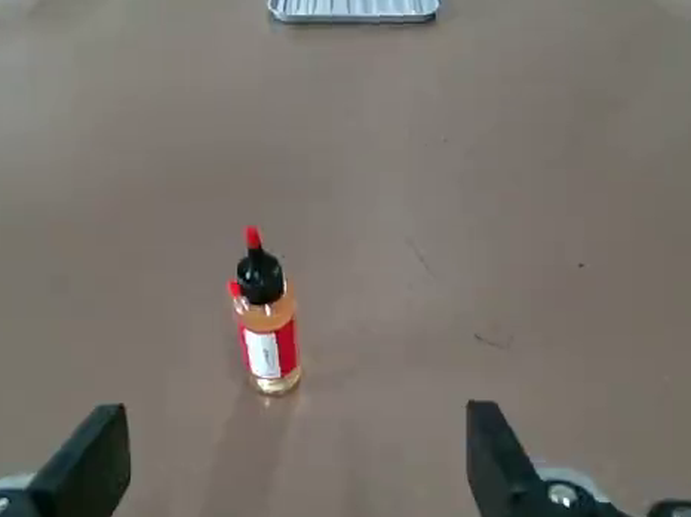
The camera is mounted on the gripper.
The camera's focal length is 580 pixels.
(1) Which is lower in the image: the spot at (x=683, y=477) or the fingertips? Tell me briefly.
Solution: In the image, the spot at (x=683, y=477) appears lower than the fingertips.
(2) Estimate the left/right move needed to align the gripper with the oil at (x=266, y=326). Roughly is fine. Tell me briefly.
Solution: Something like 3 centimeters to the left.
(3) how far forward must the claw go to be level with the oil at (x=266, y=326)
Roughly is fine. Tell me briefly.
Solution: The oil at (x=266, y=326): 13 centimeters.
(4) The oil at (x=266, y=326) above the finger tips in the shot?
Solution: Yes.
